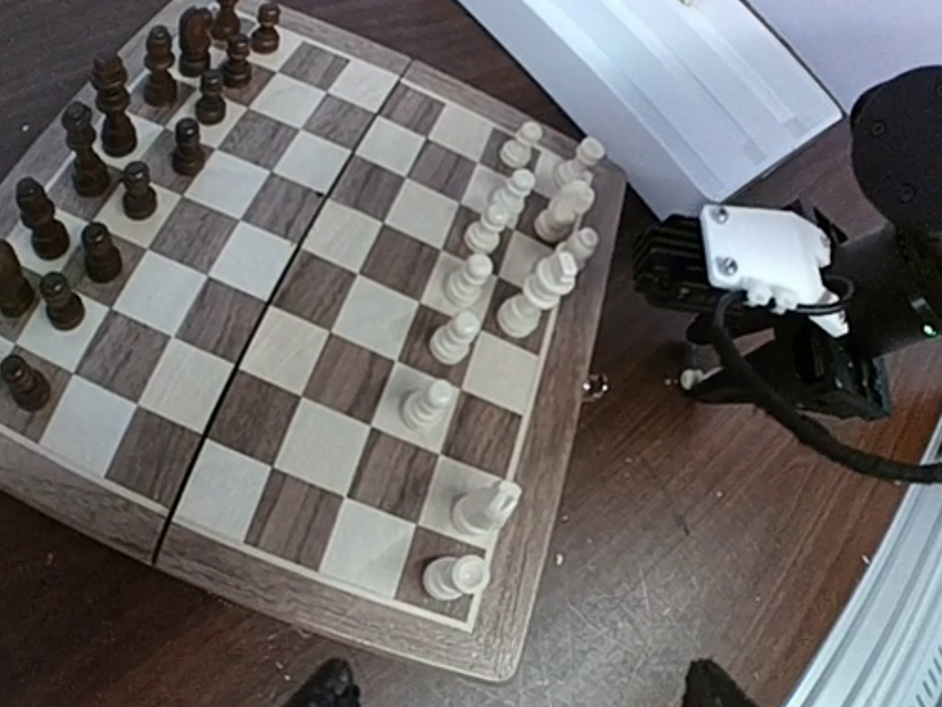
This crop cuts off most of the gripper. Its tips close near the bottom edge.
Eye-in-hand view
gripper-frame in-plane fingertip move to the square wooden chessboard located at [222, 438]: Left: 4.4 inches, down: 1.2 inches
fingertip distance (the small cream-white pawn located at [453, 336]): 6.9 inches
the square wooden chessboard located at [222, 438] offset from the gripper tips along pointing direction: 4.9 inches
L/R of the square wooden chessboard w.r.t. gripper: Left
